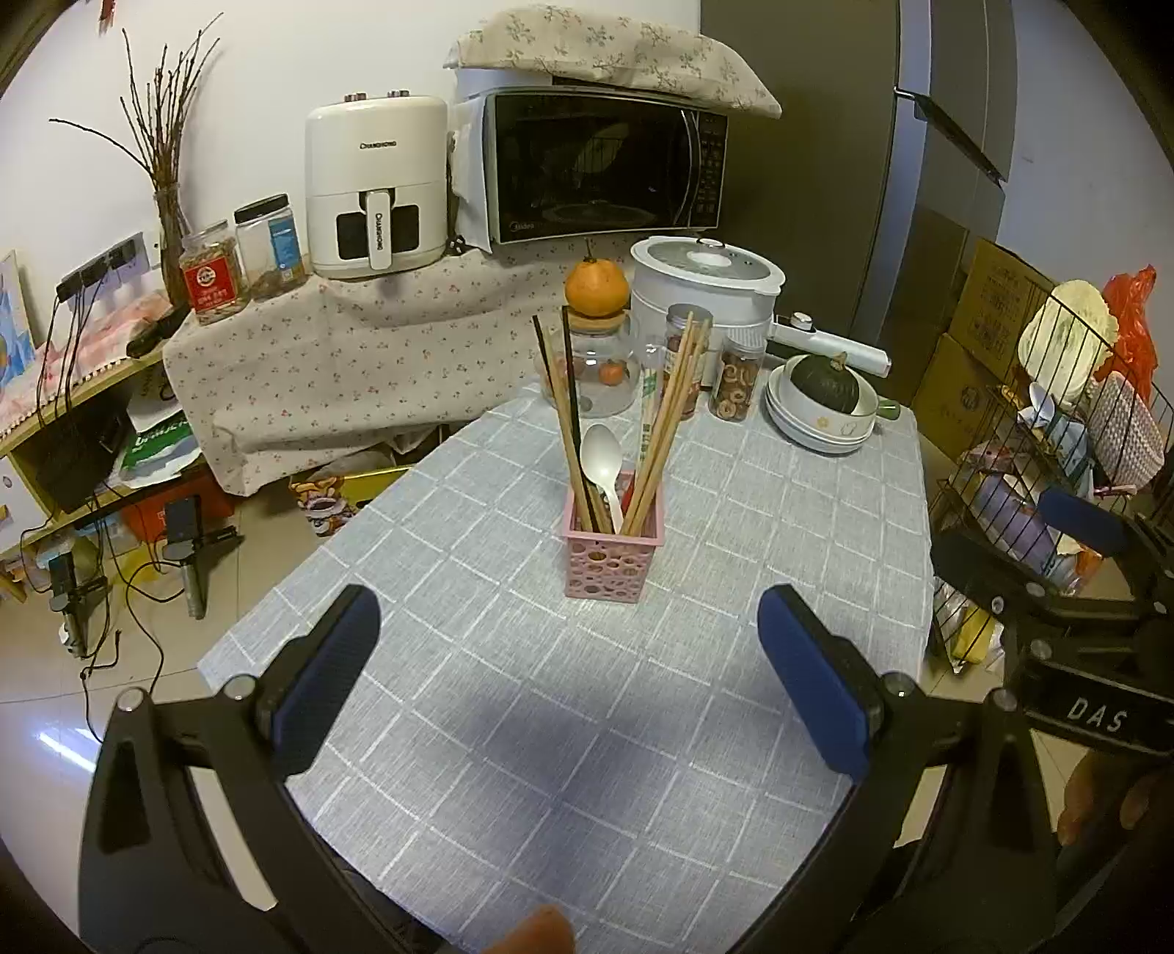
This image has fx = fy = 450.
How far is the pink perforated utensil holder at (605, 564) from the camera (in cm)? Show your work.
Real size ≈ 7.0 cm
Edge pixels: (566, 546), (657, 547)
Size in the image = √((657 − 566)² + (547 − 546)²) = 91 px
Depth = focal length × real size / size in the image = 450 × 7.0 / 91 = 34.6 cm
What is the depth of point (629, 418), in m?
0.59
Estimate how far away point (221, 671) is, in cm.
30.2
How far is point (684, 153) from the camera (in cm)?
62.8
